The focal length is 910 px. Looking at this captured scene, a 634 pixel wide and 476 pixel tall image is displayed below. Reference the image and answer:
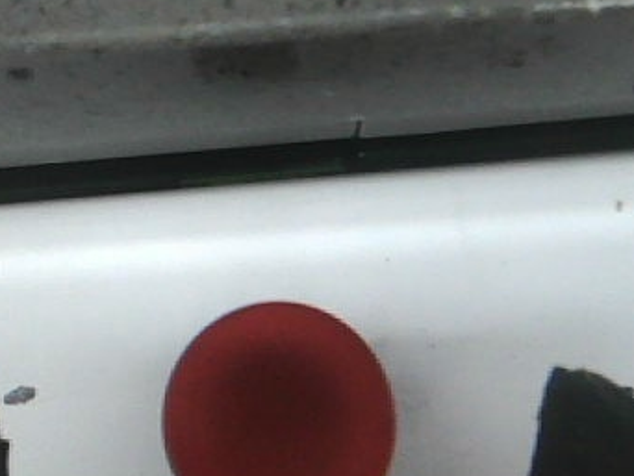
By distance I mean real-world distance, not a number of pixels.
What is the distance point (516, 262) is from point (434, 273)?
0.070ft

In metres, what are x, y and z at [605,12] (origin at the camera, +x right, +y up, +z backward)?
(0.047, 0.037, -0.152)

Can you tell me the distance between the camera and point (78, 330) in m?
0.226

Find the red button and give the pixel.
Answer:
(280, 423)

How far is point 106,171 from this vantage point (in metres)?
0.236

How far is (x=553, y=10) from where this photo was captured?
5.92 inches

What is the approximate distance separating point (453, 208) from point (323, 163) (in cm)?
3.6

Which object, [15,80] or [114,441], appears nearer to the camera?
[15,80]

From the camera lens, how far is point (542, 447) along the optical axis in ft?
0.375

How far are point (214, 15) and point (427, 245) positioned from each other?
0.353 ft

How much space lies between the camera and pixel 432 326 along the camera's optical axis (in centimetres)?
22.9

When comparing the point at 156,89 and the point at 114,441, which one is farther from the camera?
the point at 114,441

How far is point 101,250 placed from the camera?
0.232m

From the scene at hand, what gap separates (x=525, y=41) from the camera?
16.2cm

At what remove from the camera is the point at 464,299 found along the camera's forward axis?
0.762 feet

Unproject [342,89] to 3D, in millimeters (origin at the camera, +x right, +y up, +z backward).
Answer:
(5, 29, -178)

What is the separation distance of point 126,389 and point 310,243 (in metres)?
0.059

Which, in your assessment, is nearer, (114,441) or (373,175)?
(114,441)
